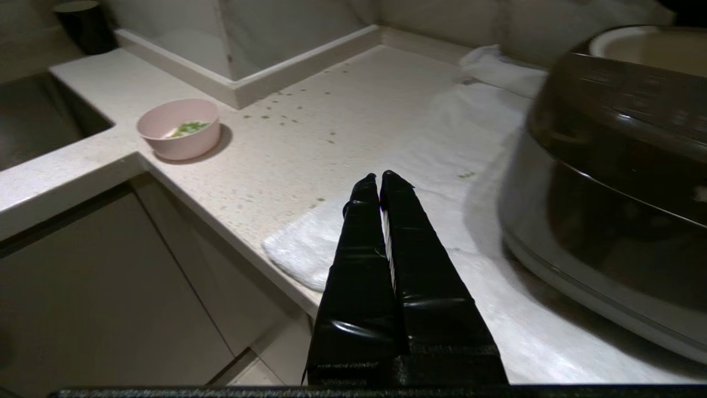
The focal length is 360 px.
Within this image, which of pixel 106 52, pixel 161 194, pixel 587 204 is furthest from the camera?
pixel 106 52

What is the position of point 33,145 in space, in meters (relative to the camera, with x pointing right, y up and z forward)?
(-0.747, 0.132, 0.861)

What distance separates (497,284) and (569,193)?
0.133m

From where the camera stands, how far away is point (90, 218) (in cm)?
56.2

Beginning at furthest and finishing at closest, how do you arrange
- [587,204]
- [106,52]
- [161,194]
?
[106,52] > [161,194] > [587,204]

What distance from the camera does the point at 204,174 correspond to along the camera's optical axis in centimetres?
50.7

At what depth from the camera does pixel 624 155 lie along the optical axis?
212 mm

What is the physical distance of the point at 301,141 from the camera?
560mm

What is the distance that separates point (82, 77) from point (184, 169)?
45.7 centimetres

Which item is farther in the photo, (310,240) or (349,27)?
(349,27)

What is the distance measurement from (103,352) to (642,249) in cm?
85.0

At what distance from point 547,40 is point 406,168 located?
0.394 meters

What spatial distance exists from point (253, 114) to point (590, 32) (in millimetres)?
581

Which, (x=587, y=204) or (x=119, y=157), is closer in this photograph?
(x=587, y=204)

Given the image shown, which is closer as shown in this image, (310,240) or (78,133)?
(310,240)

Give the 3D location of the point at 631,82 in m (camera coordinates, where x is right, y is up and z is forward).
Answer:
(0.181, 0.076, 0.229)

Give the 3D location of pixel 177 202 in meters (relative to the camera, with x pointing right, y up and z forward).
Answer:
(-0.305, -0.003, 0.639)

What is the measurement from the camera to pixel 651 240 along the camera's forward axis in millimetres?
223

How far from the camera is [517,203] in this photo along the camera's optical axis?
298 millimetres

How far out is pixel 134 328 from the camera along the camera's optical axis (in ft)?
2.373

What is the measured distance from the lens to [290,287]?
0.382 m

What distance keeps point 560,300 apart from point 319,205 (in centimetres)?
27.7

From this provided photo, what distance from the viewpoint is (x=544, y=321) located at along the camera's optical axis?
32.1 centimetres
